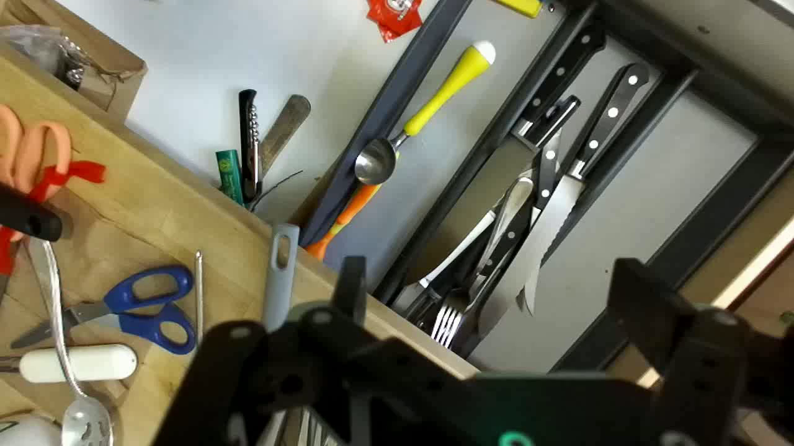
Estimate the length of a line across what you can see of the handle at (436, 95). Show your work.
Physical size ≈ 11.2 cm
Edges: (405, 125), (492, 44)
Size in pixels = √((492 − 405)² + (125 − 44)²) = 119 px
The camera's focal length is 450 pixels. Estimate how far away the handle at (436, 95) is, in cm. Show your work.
Distance = focal length × physical size ÷ size in pixels = 450 × 11.2 ÷ 119 = 42.4 cm
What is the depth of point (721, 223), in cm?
43.2
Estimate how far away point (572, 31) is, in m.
0.409
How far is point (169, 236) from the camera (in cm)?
37.5
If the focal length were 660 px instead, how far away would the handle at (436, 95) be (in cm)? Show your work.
Distance = focal length × physical size ÷ size in pixels = 660 × 11.2 ÷ 119 = 62.1 cm
